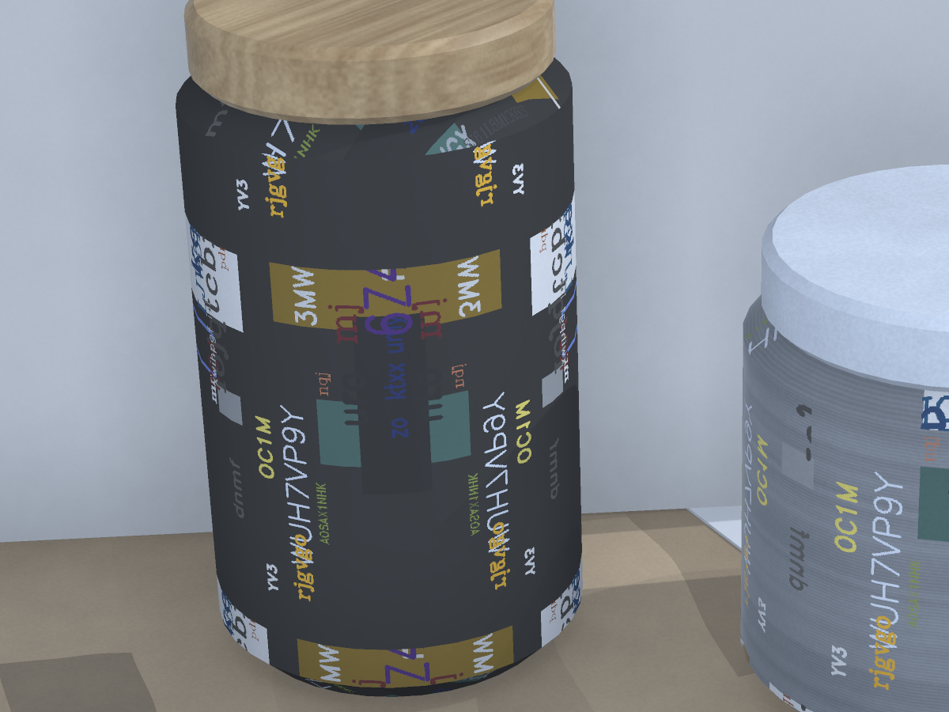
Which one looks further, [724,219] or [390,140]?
[724,219]

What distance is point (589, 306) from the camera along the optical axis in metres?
0.589

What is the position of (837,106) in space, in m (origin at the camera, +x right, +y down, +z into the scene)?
(0.078, -0.053, 0.572)

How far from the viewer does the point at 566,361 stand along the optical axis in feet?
1.750

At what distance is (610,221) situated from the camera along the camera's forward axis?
0.581m

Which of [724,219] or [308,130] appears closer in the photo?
[308,130]

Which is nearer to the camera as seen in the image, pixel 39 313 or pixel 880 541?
pixel 880 541

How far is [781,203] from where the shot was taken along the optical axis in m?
0.581

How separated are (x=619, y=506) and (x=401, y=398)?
0.377 feet

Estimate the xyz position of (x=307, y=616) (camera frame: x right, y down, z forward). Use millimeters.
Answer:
(-34, 52, 535)

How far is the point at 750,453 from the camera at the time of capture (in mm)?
519

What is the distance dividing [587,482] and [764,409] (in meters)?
0.107

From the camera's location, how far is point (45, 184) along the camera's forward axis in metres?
0.572

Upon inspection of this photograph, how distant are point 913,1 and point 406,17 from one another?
123 millimetres

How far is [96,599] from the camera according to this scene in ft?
1.920

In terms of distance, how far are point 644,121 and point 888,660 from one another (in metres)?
0.134

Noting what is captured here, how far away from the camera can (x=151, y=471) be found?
23.72 inches
